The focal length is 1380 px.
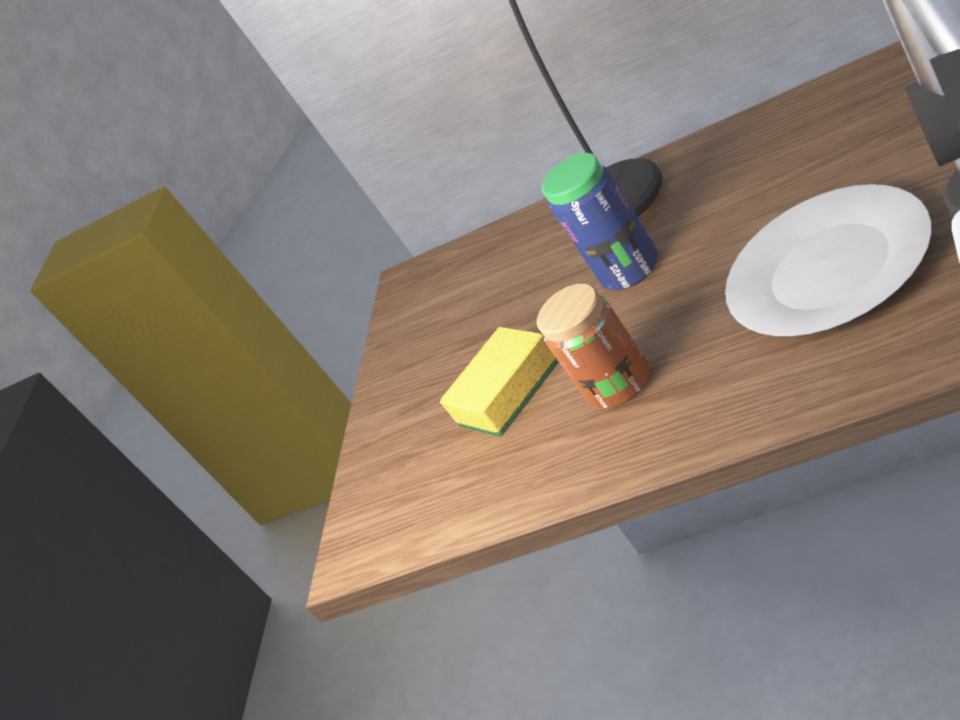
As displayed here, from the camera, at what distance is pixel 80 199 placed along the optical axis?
3768 millimetres

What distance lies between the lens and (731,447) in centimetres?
120.5

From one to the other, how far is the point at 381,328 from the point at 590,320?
1.524 feet

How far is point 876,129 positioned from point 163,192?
1.513 m

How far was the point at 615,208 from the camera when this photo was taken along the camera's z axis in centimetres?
140.4

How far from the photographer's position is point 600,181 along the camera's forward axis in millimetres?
1392

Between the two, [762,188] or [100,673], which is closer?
[762,188]

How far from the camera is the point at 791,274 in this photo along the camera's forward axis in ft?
4.336

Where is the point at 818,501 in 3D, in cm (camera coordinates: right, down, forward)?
(52.8, 22.1, 215.4)

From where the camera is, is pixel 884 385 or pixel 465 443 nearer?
pixel 884 385

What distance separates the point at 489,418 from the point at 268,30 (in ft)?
2.062

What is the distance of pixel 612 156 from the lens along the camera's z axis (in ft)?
5.851

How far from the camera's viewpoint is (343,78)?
68.52 inches

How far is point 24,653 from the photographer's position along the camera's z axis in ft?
6.977

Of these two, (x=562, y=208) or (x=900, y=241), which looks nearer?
(x=900, y=241)

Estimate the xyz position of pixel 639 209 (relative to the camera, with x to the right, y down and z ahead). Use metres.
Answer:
(0.178, -0.168, 1.537)

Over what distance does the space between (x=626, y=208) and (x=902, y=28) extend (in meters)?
0.366
